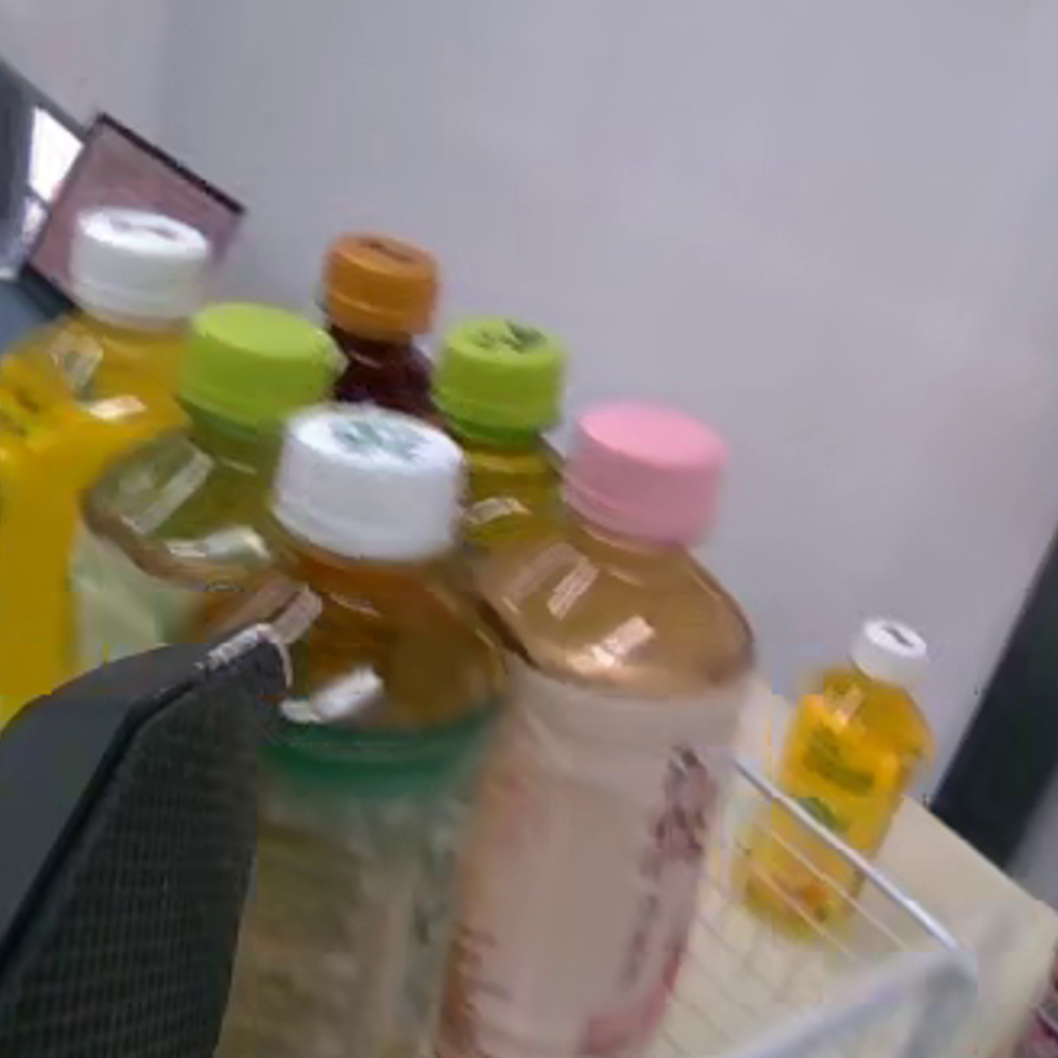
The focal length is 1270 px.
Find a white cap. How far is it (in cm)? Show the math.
Position in the image: (371, 477)
Opposite edges: (282, 470), (460, 497)
Apparent size = sqrt((460 - 282)^2 + (497 - 470)^2) = 180 px
True size ≈ 3.2 cm
Distance from the camera = focal length * true size / apparent size = 1270 * 3.2 / 180 = 22.6 cm
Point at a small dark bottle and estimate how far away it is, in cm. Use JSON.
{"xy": [377, 281], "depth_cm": 31.9}
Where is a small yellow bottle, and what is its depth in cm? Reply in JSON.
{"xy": [85, 387], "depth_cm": 31.7}
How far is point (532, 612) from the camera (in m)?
0.269
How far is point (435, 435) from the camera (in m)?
0.237
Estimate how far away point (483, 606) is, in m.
0.271
